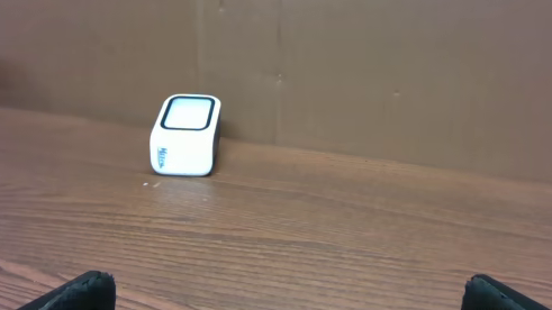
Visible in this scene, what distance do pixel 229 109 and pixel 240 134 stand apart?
0.049 meters

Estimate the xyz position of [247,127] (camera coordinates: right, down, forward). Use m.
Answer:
(-0.050, -0.050, 0.663)

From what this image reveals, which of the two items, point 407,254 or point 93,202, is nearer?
point 407,254

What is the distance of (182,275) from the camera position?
1.166 ft

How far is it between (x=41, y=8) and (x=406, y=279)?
0.766 m

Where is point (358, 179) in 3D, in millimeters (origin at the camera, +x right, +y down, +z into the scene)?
(125, 37, 551)

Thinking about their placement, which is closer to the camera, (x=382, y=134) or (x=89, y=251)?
(x=89, y=251)

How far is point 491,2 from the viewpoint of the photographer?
0.486 meters

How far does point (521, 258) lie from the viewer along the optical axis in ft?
1.288

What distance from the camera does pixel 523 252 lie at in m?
0.405

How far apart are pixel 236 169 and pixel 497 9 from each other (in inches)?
17.11

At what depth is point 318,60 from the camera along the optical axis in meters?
0.580

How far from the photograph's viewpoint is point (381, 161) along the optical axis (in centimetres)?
61.4

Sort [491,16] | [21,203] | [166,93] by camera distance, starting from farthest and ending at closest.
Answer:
[166,93] → [491,16] → [21,203]

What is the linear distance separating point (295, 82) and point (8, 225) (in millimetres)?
431

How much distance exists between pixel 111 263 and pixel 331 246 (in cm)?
22.8

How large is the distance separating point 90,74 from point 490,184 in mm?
739

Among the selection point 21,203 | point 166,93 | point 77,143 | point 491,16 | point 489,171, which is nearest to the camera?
point 21,203

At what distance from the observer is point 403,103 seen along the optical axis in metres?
0.571

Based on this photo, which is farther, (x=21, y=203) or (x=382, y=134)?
(x=382, y=134)

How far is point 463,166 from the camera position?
0.584 meters

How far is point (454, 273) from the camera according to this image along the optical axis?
369 mm

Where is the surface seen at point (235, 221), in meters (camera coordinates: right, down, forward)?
(-0.048, 0.080, 0.441)
